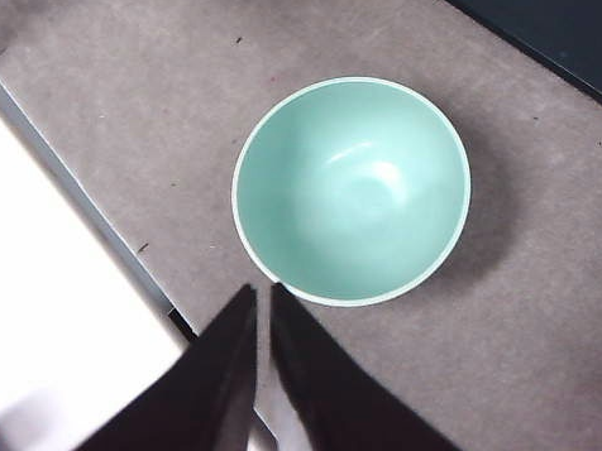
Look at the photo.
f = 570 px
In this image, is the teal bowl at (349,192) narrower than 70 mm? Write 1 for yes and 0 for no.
0

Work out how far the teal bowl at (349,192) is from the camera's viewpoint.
33.8 cm.

